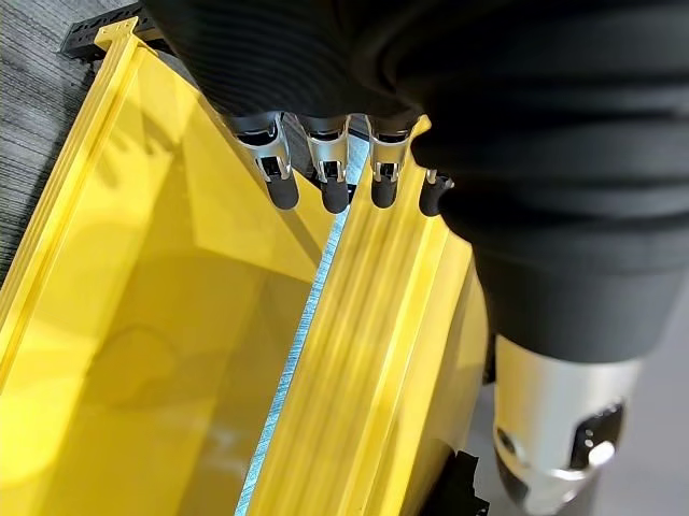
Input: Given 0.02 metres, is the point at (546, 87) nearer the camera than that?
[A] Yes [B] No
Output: [B] No
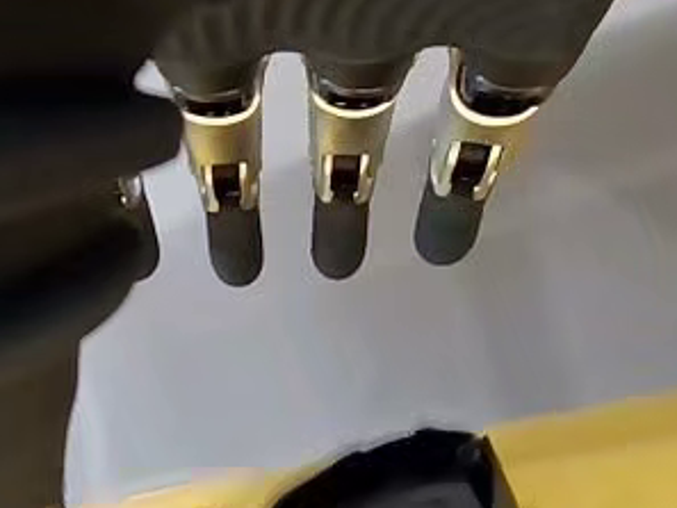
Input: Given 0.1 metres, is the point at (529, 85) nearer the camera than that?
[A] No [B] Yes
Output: [A] No
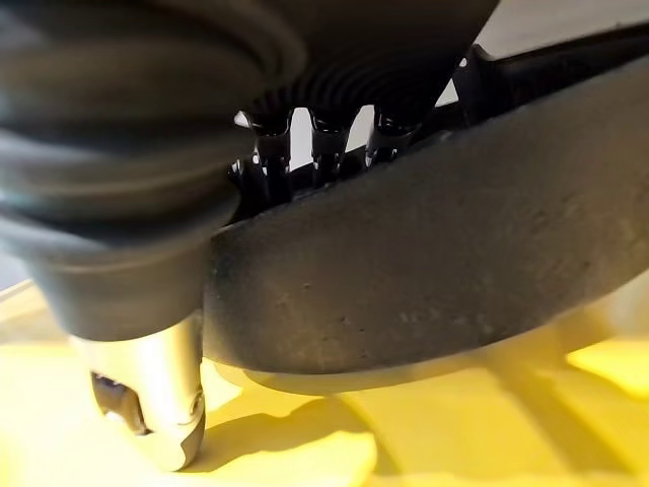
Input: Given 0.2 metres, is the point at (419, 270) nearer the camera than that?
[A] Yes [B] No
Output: [A] Yes
